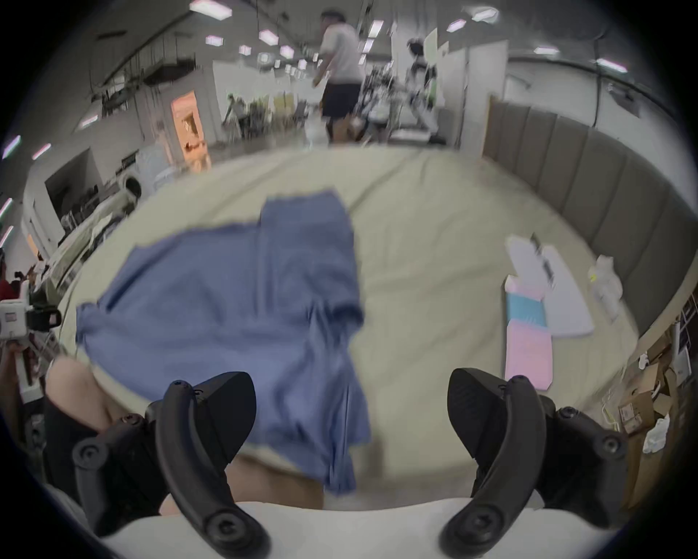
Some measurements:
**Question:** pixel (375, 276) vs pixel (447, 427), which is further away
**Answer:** pixel (375, 276)

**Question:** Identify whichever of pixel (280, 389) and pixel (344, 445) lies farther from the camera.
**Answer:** That's pixel (280, 389).

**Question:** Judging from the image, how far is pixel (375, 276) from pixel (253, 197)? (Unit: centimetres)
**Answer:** ~42.1 cm

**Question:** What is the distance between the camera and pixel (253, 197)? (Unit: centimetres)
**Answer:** 49.4 cm or so.

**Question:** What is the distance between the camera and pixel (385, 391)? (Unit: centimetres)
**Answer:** Approximately 18.2 cm.

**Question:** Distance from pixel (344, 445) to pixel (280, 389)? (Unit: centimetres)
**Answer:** 8.1 cm

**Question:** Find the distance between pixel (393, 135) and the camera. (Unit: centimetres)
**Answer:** 207.9 cm, roughly.

